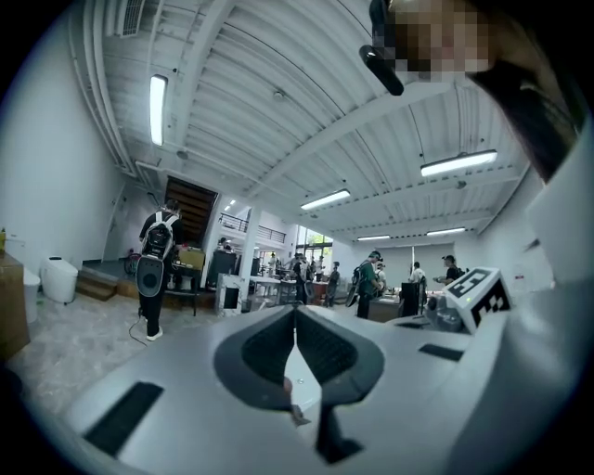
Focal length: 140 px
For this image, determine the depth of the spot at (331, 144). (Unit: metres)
Approximately 1.75 meters
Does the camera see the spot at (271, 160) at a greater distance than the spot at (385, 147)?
Yes
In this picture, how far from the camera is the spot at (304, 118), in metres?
Approximately 1.41 meters
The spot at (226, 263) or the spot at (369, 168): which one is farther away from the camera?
The spot at (226, 263)
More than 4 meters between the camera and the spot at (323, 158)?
No
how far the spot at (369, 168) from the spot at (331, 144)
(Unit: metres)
Approximately 0.82 meters
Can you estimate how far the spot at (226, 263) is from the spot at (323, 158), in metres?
Approximately 3.05 meters
